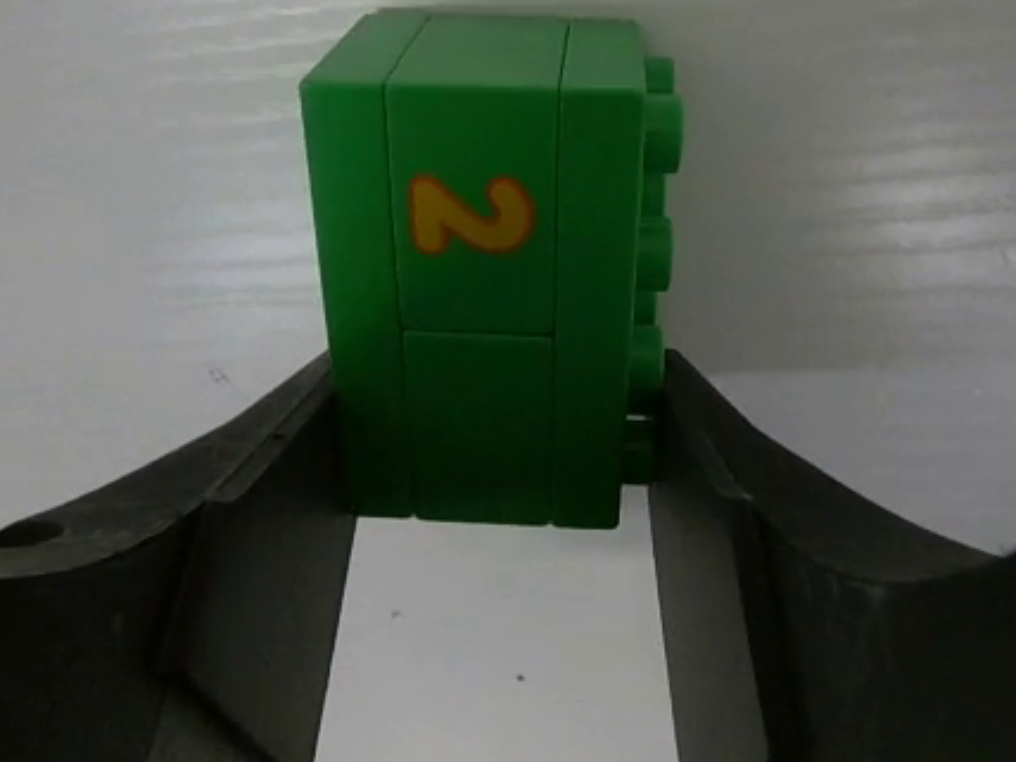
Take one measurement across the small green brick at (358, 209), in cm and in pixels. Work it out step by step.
Actual size ≈ 6.5 cm
Opposite edges: (350, 496), (364, 16)
Apparent size = √((364 - 350)² + (496 - 16)²) = 480 px
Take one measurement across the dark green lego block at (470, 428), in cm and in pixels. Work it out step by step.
Actual size ≈ 1.9 cm
Opposite edges: (411, 428), (551, 428)
Apparent size = 551 - 411 = 140 px
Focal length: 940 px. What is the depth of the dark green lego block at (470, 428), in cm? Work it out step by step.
Depth = focal length · actual size / apparent size = 940 · 1.9 / 140 = 12.8 cm
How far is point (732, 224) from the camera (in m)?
0.141
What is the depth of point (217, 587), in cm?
7.9
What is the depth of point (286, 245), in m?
0.151
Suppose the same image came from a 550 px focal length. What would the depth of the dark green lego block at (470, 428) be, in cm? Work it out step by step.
Depth = focal length · actual size / apparent size = 550 · 1.9 / 140 = 7.5 cm
